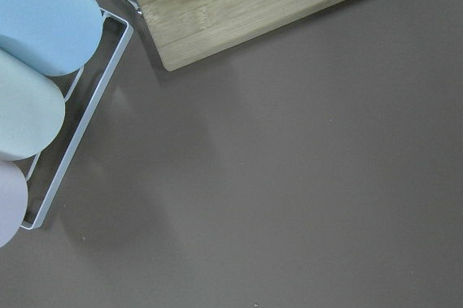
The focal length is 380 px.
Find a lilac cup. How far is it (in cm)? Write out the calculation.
Pixel: (6, 201)
Edges: (14, 164), (14, 235)
Span in pixels = 235 - 164 = 71 px
True span ~ 5.5 cm
Distance = focal length * true span / span in pixels = 380 * 5.5 / 71 = 29.4 cm
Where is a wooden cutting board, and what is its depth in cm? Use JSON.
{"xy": [245, 19], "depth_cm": 36.7}
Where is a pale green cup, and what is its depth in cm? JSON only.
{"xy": [25, 107], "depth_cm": 27.1}
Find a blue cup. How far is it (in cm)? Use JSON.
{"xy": [45, 19], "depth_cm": 25.7}
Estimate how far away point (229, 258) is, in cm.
38.4
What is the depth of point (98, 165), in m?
0.39
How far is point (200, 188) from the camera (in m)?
0.39
